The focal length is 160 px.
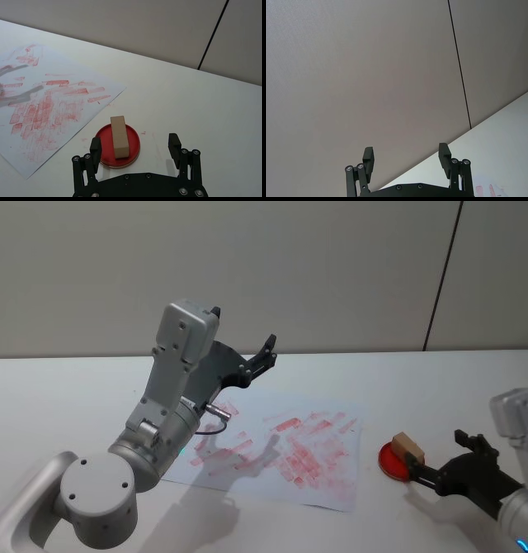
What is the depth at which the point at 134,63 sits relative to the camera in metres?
0.386

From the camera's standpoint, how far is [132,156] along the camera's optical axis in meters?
0.211

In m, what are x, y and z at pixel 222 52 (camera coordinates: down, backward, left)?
(-0.105, -0.366, -0.208)

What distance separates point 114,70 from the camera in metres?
0.358

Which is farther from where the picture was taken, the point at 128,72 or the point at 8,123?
the point at 128,72

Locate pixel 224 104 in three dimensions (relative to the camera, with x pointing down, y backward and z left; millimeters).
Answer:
(11, -318, -184)

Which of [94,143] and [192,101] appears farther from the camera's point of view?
[192,101]

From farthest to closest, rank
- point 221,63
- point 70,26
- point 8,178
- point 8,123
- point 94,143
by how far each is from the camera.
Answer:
point 70,26 > point 221,63 > point 8,123 > point 8,178 > point 94,143

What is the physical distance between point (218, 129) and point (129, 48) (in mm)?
289

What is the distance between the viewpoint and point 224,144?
0.810 feet

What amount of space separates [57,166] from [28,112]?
0.107m

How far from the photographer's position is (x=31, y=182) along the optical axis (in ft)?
0.608

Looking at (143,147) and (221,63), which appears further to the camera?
(221,63)

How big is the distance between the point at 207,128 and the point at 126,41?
11.36 inches

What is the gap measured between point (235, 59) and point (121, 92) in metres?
0.276

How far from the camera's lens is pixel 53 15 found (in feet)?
1.418

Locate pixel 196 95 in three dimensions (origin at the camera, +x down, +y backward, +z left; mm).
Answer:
(-7, -328, -131)

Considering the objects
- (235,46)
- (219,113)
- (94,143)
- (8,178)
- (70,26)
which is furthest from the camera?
(70,26)

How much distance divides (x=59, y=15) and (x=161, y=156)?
433mm

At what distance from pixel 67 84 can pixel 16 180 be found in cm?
17.6

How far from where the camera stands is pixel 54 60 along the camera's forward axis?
36.2cm

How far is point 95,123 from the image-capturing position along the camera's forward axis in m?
0.252

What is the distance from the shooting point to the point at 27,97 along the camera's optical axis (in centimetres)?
27.5
